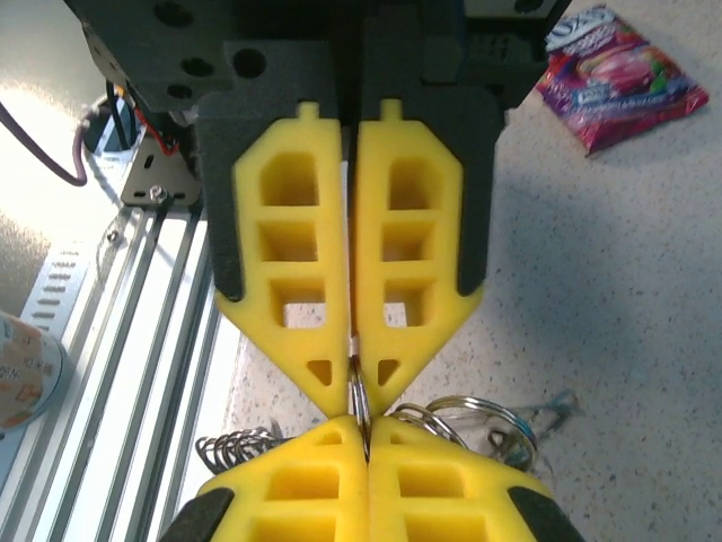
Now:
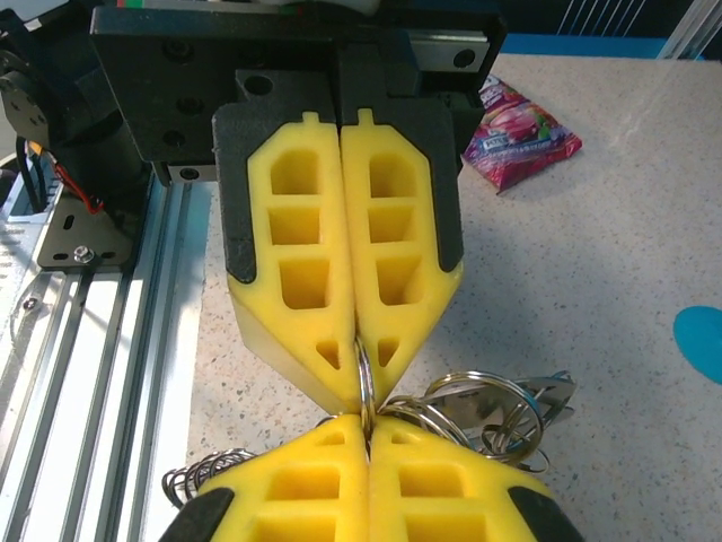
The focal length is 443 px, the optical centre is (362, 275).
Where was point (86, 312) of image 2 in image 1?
[158, 247]
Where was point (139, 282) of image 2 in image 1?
[205, 224]
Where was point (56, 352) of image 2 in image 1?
[131, 283]
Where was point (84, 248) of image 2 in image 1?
[158, 188]
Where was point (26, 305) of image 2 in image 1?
[110, 237]
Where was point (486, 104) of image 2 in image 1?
[591, 48]
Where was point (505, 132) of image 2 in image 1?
[609, 83]
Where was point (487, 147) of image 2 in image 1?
[583, 100]
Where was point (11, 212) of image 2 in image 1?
[105, 149]
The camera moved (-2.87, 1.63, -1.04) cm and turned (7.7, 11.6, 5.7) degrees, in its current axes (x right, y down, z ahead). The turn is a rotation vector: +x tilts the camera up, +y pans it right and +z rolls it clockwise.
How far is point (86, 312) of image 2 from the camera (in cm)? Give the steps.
Same point in image 1: (158, 247)
Lens distortion: small
Without the rotation = (158, 247) rotated by (-7.7, -11.6, -5.7) degrees = (36, 335)
Parallax in x = 36 - 86 = -50 px
Pixels from centre = 36 - 362 = -326 px
Depth = (focal length × move right - pixels from centre × move ahead) / parallax = (443 × (-2.87) - (-326) × (-1.04)) / (-50) = (-1271.41 - 339.04) / (-50) = -1610.45 / (-50) = 32.2 cm
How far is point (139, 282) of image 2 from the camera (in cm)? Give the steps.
Same point in image 1: (205, 224)
Lens distortion: small
Without the rotation = (205, 224) rotated by (-7.7, -11.6, -5.7) degrees = (94, 304)
Parallax in x = 94 - 139 = -45 px
Pixels from centre = 94 - 362 = -268 px
Depth = (focal length × move right - pixels from centre × move ahead) / parallax = (443 × (-2.87) - (-268) × (-1.04)) / (-45) = (-1271.41 - 278.72) / (-45) = -1550.13 / (-45) = 34.4 cm
